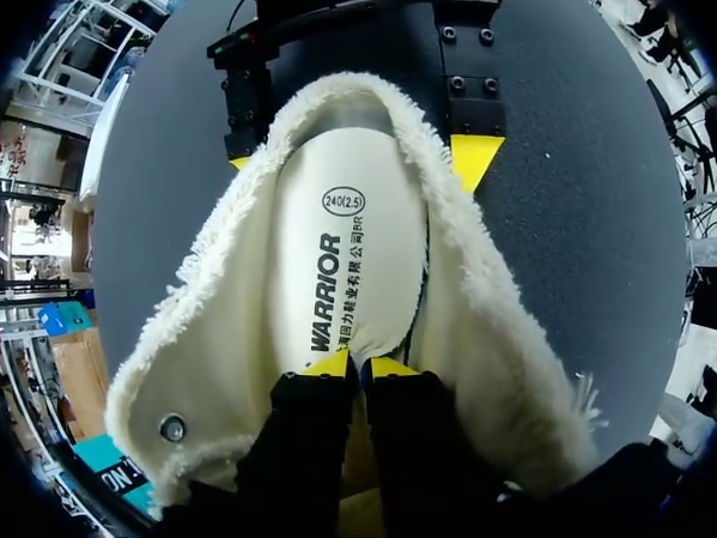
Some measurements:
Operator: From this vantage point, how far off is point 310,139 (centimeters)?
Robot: Approximately 8.6 cm.
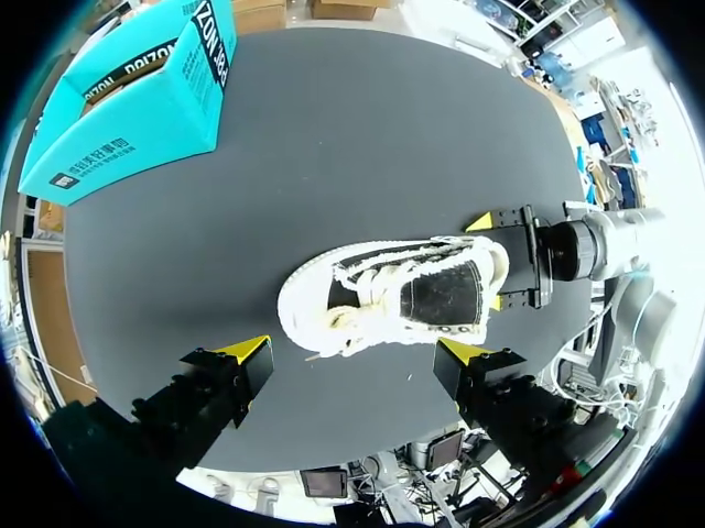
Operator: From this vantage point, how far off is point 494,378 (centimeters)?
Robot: Approximately 6.0 cm.
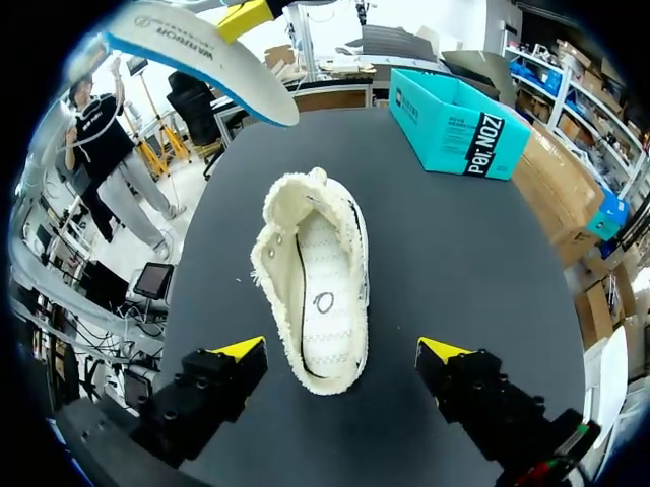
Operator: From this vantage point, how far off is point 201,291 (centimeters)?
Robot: Approximately 26.1 cm.
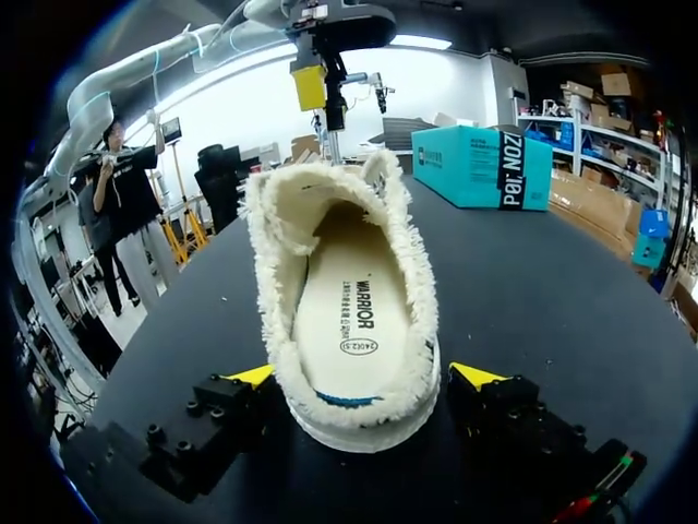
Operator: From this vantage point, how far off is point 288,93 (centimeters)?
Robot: Approximately 224.8 cm.
